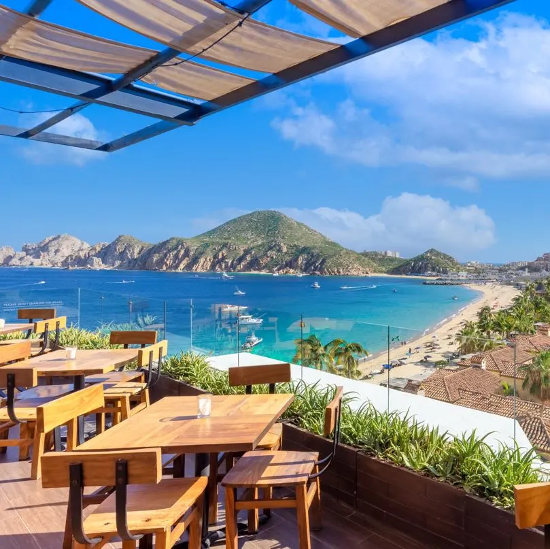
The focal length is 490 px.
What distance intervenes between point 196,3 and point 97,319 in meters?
6.92

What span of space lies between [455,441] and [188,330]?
4.73 meters

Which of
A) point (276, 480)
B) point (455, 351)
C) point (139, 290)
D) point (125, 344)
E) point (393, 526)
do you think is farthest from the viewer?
point (139, 290)

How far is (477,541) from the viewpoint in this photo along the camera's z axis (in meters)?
2.53

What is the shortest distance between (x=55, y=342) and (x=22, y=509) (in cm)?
287

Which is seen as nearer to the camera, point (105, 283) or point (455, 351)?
point (455, 351)

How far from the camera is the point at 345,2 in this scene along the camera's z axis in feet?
8.09

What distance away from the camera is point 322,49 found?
3.03 meters

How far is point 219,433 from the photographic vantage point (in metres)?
2.34

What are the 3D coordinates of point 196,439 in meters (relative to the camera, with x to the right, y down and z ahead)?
(-0.36, 0.75, 2.26)

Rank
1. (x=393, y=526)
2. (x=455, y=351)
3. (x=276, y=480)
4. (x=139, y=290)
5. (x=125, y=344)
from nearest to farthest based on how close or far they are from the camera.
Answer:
1. (x=276, y=480)
2. (x=393, y=526)
3. (x=455, y=351)
4. (x=125, y=344)
5. (x=139, y=290)

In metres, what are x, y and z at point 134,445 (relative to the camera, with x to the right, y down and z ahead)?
(-0.62, 0.76, 2.19)

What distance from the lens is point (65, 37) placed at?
2945 millimetres

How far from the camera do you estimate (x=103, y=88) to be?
143 inches

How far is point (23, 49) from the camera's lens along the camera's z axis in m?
3.08

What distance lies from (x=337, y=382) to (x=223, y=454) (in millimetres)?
1751

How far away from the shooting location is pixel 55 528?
292cm

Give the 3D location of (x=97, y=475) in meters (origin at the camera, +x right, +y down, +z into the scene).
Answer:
(-0.64, 0.72, 1.77)

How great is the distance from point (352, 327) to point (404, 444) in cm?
262

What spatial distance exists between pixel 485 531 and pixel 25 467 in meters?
3.27

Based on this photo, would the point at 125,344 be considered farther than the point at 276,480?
Yes

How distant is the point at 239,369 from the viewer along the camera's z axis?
11.3 feet

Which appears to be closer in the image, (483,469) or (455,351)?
(483,469)
